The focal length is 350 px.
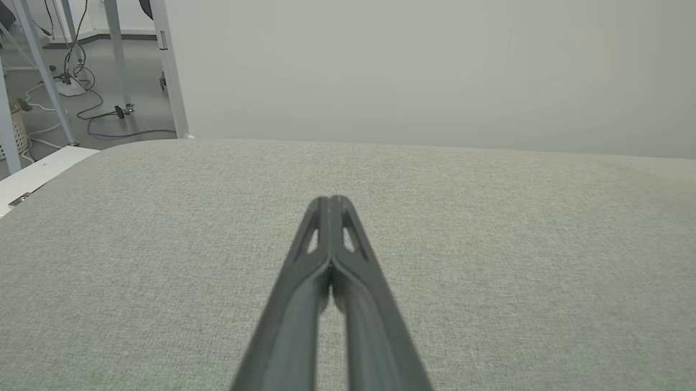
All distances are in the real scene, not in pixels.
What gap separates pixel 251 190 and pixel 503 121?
1.776 ft

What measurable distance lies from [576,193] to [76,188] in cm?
54.6

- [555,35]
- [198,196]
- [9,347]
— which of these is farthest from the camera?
[555,35]

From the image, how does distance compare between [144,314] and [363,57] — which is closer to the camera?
[144,314]

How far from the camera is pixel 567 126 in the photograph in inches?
27.41

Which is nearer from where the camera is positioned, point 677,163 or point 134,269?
point 134,269

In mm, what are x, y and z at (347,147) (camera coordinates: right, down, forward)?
(0, -65, 470)

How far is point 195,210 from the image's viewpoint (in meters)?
0.325

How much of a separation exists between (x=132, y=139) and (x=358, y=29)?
108.7cm

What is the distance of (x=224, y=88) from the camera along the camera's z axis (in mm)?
681

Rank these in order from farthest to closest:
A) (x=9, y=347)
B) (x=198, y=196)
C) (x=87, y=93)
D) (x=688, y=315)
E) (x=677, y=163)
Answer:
(x=87, y=93) → (x=677, y=163) → (x=198, y=196) → (x=688, y=315) → (x=9, y=347)

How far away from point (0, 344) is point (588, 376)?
372mm

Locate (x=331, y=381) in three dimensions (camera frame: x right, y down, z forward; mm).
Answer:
(-10, 108, 206)

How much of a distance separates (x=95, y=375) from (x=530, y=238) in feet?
1.117

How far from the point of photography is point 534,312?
25.5 centimetres

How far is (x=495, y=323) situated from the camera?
0.246 m

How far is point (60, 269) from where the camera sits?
0.259 m

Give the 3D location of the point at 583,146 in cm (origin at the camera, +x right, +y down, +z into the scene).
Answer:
(46.2, -9.6, 71.9)

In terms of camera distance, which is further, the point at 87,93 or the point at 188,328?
the point at 87,93

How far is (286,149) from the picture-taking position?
17.87 inches

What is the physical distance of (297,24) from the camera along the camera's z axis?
607 millimetres

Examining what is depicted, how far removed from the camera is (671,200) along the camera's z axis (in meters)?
0.394

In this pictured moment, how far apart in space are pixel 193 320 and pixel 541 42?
673mm
